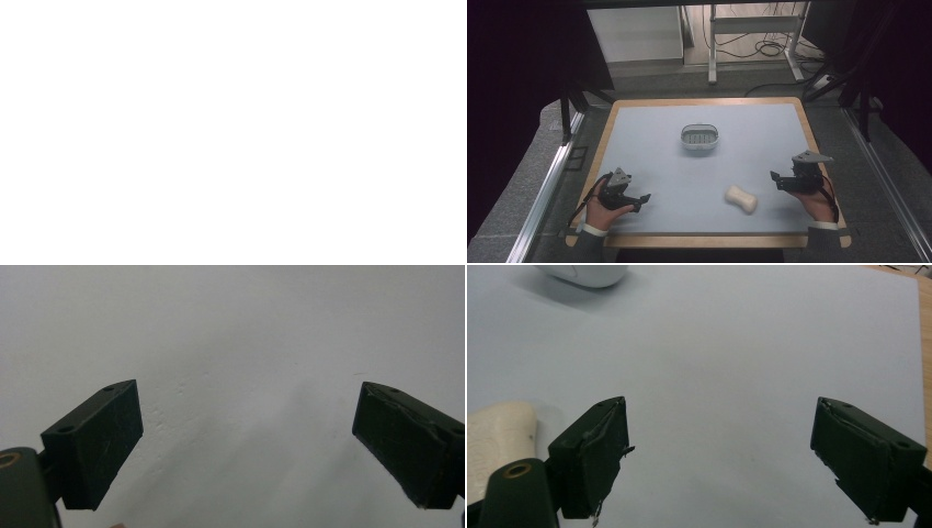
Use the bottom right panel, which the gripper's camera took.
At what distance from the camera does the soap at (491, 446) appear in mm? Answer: 142mm
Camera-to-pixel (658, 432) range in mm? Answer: 184mm
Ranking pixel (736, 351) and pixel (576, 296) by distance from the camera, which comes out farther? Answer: pixel (576, 296)
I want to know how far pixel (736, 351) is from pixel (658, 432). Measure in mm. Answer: 109mm
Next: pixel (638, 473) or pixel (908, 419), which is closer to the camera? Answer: pixel (638, 473)
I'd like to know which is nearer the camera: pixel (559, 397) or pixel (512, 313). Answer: pixel (559, 397)
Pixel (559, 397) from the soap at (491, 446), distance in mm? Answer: 65mm
